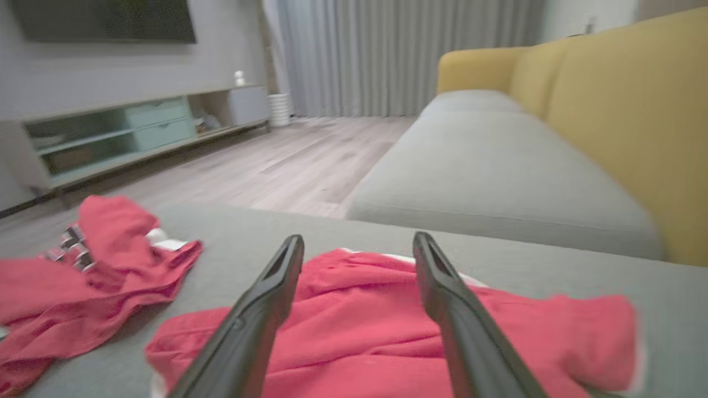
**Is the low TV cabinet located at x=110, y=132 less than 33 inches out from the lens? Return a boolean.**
False

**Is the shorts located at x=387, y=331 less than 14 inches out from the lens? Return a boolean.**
True

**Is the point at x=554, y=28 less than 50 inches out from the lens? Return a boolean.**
False

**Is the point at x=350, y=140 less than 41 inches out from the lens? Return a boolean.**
False

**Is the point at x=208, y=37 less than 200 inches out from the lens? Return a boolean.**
True

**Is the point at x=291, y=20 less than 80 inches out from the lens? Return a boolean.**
False

